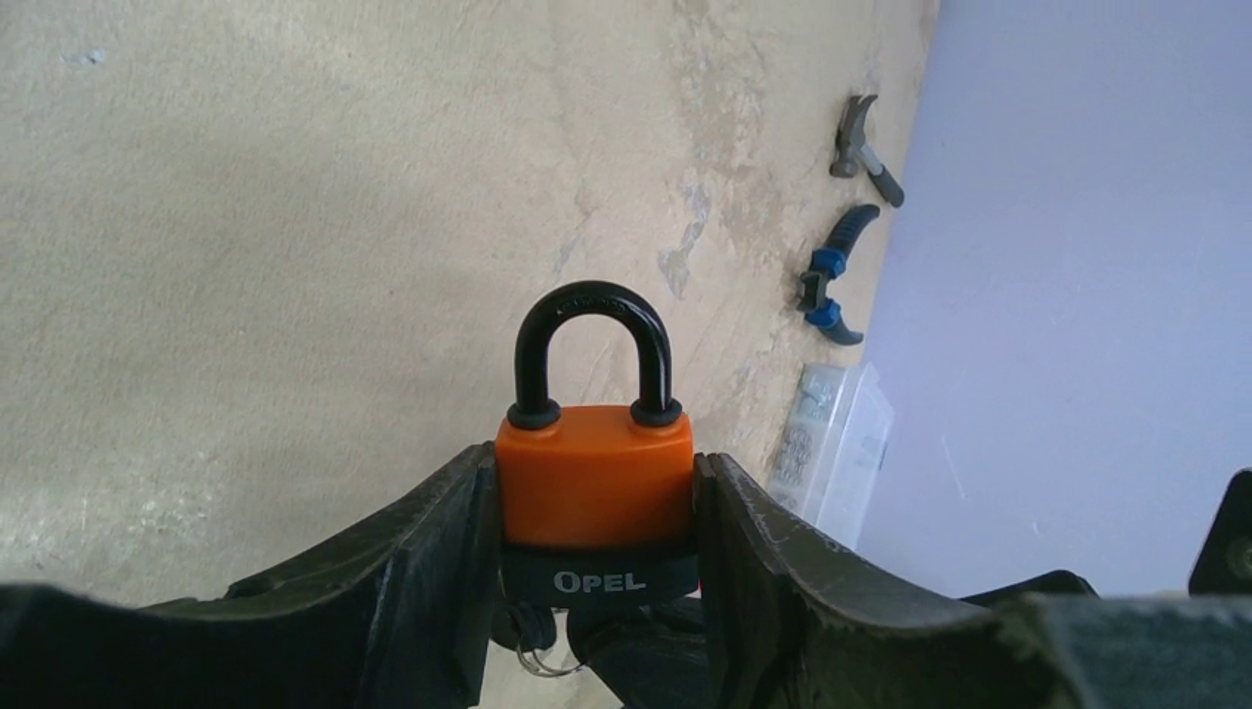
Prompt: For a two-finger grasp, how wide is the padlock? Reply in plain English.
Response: About 4.0 cm.

